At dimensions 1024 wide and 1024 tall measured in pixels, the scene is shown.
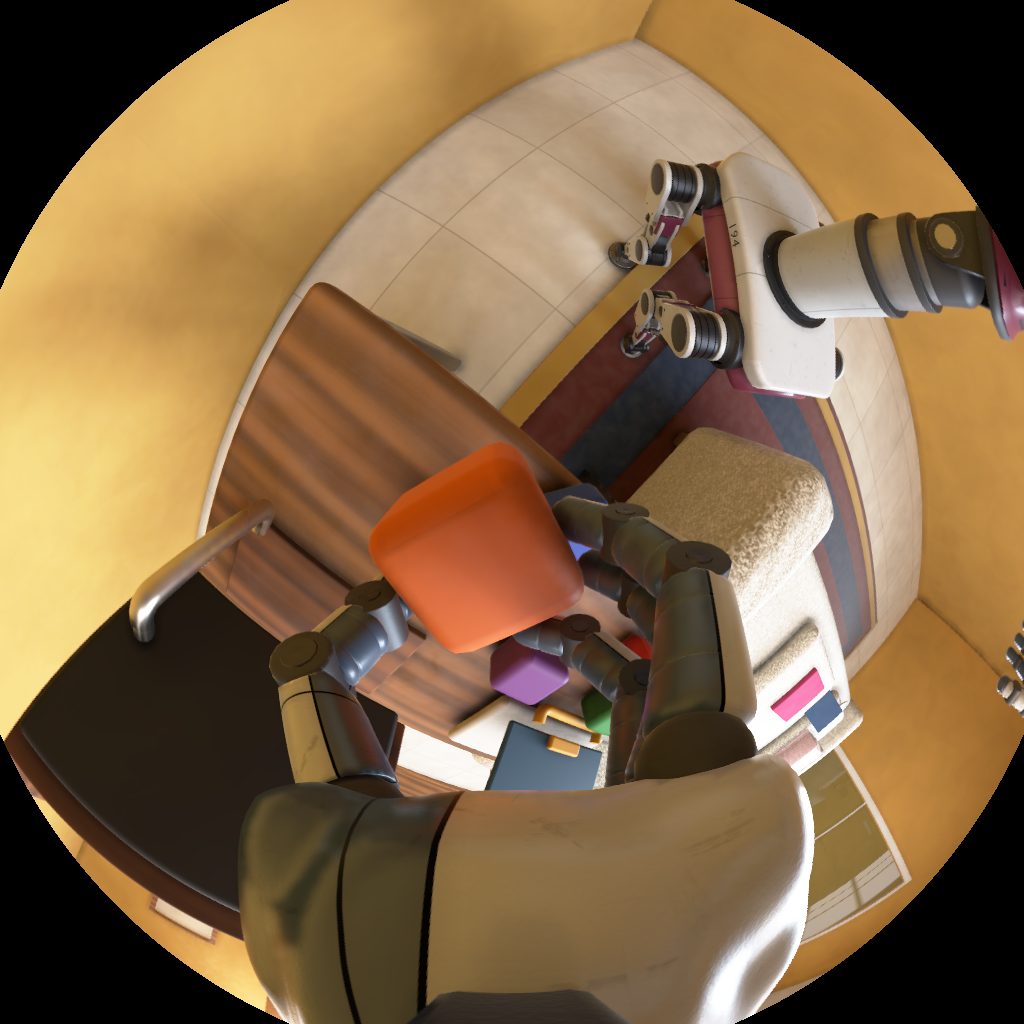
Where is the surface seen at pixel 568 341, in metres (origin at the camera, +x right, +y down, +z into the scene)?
(0.164, -0.495, 0.882)

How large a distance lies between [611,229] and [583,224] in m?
0.09

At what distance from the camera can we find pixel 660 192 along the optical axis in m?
0.38

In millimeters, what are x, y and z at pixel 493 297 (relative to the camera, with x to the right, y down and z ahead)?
(-55, -634, 855)

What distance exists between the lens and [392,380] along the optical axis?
0.23 metres

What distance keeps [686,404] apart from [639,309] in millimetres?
389

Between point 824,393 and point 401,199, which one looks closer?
point 824,393

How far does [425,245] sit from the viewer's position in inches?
30.57

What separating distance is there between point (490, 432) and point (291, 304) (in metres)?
1.12

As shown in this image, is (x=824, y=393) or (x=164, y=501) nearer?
(x=824, y=393)

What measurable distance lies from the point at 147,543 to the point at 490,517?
60.02 inches

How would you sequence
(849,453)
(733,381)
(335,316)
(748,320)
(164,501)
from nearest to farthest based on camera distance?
(335,316)
(748,320)
(733,381)
(164,501)
(849,453)

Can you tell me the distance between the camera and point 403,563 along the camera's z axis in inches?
3.92

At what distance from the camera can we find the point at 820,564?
4.027ft

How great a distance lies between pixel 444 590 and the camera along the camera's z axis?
0.10m

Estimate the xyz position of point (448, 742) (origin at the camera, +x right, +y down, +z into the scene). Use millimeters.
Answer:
(-93, 336, 405)

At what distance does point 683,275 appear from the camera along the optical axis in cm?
79.6

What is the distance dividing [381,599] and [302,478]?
0.699ft

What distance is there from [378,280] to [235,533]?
1.00 m

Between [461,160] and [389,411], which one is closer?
[389,411]

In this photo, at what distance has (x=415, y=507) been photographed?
0.325ft

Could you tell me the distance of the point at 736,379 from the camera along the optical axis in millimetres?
511

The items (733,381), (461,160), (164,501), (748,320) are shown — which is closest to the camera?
(748,320)
